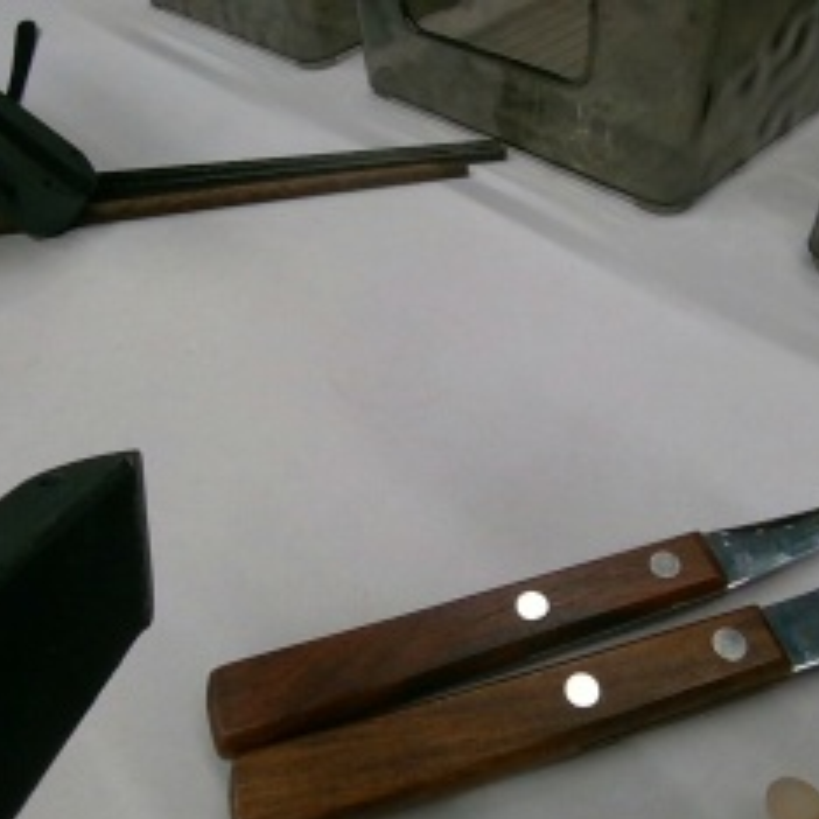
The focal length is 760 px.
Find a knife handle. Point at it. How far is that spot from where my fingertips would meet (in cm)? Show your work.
Where the fingertips would meet: pixel (492, 464), depth ≈ 11.2 cm
Knife handle: pixel (288, 691), depth ≈ 13.3 cm
Forward = object depth - fingertip depth = 13.3 - 11.2 = 2.1 cm
Right of the fingertips ≈ -3.4 cm
Down from the fingertips ≈ 4.1 cm
Straight-line distance = √(forward² + right² + down²) = √(2.1² + (-3.4)² + 4.1²) = 5.7 cm
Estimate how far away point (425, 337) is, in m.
0.205
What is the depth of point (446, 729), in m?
0.126
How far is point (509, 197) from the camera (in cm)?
24.5
